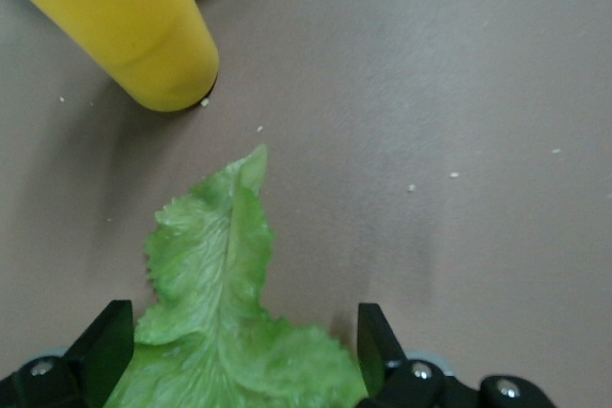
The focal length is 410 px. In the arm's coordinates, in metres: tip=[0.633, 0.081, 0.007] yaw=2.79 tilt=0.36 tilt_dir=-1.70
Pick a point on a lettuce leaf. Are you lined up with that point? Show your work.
Lettuce leaf: at (213, 357)
Where the gripper would land: (247, 314)
Gap right in the picture: about -0.010 m
Gap up in the picture: about -0.012 m
Picture right, in the arm's axes = (cos(yaw), sin(yaw)) = (cos(2.79), sin(2.79)) = (-0.939, 0.344)
Picture up, in the arm's axes = (-sin(yaw), cos(yaw)) = (-0.344, -0.939)
Move = gap right * picture right + gap up * picture up = -0.010 * (-0.939, 0.344) + (-0.012) * (-0.344, -0.939) = (0.014, 0.008) m
Goal = tip + move = (0.633, 0.081) + (0.014, 0.008) = (0.647, 0.089) m
Distance to move = sqrt(0.014^2 + 0.008^2) = 0.016 m
Lined up (within 0.02 m)? 0.016 < 0.02, so yes
